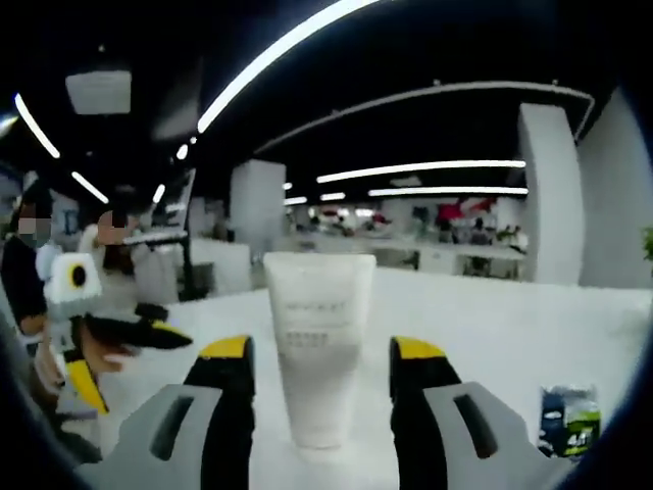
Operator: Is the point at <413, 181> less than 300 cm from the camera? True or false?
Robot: false
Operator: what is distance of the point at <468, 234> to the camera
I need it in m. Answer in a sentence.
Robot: The point at <468, 234> lies at roughly 3.491 m from the camera.
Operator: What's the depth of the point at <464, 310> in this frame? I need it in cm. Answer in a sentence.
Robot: The estimated depth of the point at <464, 310> from the camera is 45.7 cm.
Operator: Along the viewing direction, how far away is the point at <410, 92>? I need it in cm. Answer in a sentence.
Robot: Looking through the camera, the point at <410, 92> is about 207.0 cm away.
